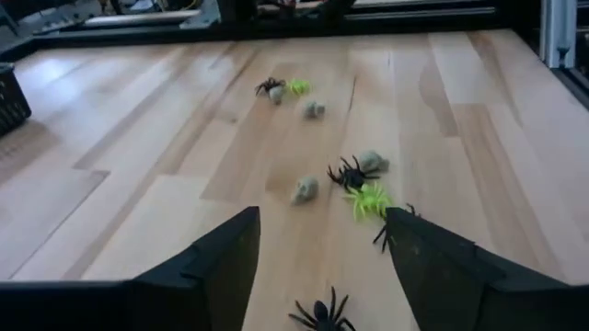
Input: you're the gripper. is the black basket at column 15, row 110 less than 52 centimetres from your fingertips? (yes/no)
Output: Yes.
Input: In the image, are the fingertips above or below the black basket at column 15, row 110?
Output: In the image, the fingertips are below the black basket at column 15, row 110.
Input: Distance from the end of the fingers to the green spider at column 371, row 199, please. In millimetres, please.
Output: That's about 81 millimetres.
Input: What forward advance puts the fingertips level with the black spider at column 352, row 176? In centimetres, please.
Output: About 8.8 centimetres, forward only.
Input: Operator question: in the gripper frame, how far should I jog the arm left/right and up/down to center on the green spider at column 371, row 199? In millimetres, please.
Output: Move 35 millimetres to the right and 25 millimetres down.
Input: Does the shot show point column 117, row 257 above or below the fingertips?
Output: Point column 117, row 257 appears below the fingertips in the shot.
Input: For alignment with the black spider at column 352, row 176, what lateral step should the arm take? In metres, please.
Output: It comes to 0.027 metres to the right.
